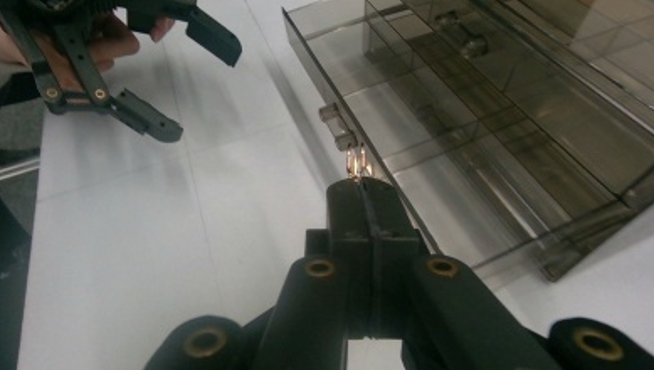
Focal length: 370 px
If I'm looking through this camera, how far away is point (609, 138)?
About 13.9 cm from the camera.
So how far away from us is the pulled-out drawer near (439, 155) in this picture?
Depth: 25.4 cm.
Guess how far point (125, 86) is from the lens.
Its depth is about 31.7 cm.
